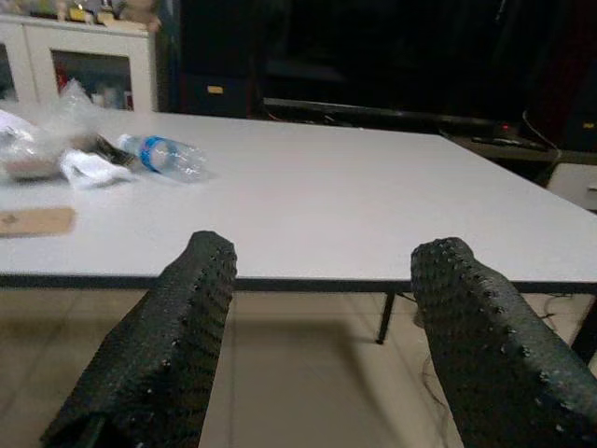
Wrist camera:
**Along the viewing direction, how far away is pixel <569, 350>?**
0.062 metres

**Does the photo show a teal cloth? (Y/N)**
N

